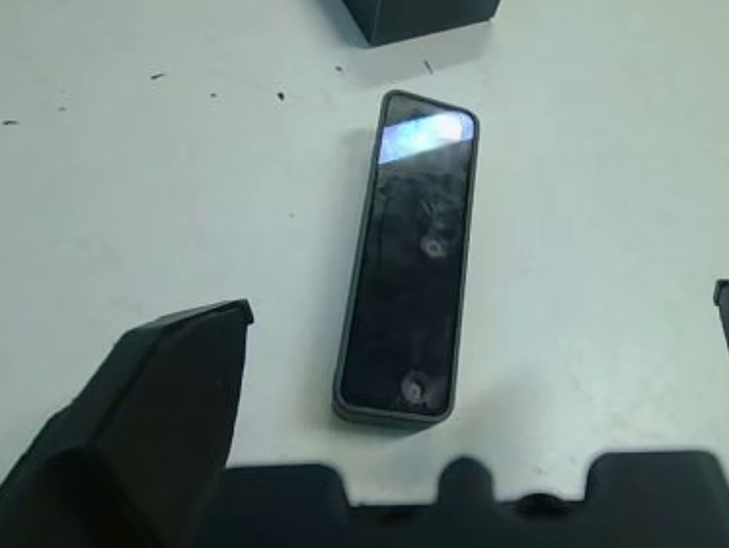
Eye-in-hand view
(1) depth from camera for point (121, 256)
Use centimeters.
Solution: around 15.0 centimeters
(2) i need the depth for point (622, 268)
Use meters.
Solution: around 0.169 meters
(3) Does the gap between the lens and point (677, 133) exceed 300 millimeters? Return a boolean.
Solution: false
